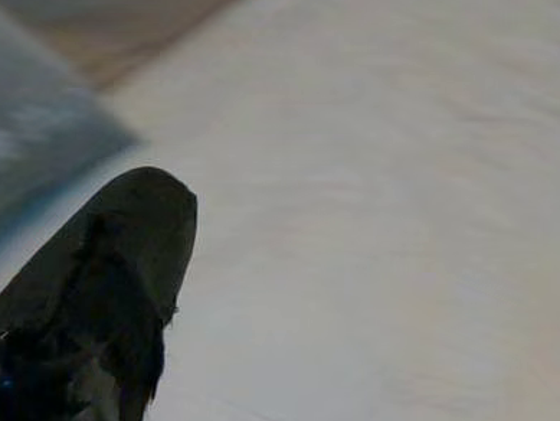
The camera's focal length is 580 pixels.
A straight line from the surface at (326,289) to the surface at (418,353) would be 7 centimeters long.
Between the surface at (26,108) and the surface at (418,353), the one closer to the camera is the surface at (418,353).
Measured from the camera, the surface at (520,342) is 30 centimeters away.
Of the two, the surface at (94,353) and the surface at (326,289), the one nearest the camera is the surface at (94,353).
